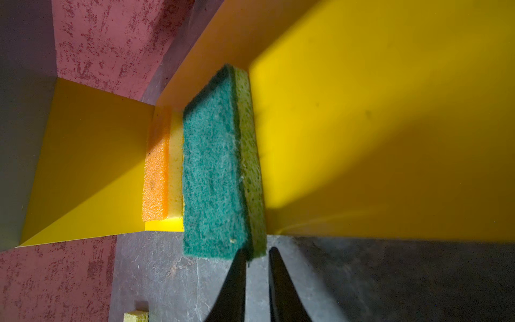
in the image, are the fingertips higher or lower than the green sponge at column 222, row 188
The fingertips are lower in the image.
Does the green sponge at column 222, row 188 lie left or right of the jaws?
Left for the green sponge at column 222, row 188.
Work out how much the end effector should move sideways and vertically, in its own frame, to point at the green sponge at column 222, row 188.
Move 0.017 m to the left and 0.023 m up.
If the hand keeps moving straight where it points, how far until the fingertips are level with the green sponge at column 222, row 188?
0.027 m in the pointing direction.
